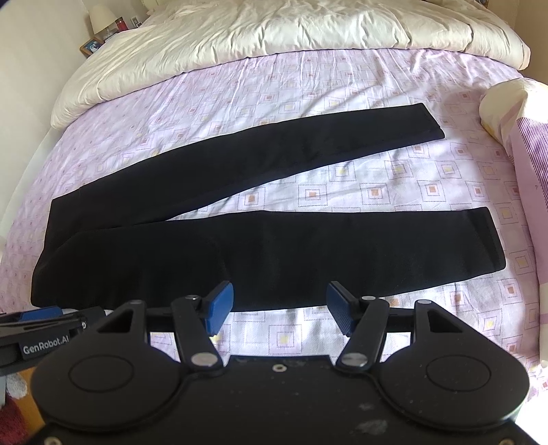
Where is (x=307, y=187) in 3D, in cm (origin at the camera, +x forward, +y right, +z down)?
(33.0, 3.5, -5.1)

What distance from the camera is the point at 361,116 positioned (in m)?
0.369

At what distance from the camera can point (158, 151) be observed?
41.1cm

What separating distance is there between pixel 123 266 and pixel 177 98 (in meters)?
0.392

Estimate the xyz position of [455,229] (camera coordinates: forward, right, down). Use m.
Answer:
(0.266, 0.221, 0.004)

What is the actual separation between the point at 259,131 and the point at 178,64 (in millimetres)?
357

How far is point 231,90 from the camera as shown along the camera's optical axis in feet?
1.517

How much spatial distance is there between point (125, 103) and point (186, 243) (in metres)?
0.526

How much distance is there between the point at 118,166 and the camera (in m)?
0.420

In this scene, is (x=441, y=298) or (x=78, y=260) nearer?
(x=441, y=298)

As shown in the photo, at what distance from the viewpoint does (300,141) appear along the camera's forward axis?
360 millimetres

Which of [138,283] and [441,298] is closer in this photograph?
[441,298]

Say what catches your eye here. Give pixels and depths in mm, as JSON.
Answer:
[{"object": "purple sheet", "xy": [308, 79], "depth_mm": 443}]

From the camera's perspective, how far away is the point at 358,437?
0.033m

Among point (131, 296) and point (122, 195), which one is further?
point (122, 195)

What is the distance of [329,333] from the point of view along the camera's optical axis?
25.0 centimetres

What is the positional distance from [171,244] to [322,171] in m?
0.226

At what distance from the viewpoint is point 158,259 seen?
305mm
